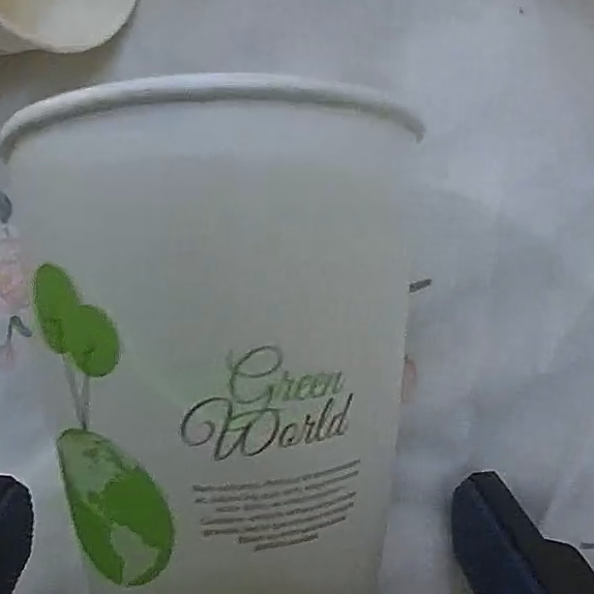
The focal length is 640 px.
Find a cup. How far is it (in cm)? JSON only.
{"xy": [212, 230], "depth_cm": 7.3}
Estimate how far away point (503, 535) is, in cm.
8.9
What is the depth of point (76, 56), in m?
0.16
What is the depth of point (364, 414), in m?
0.09
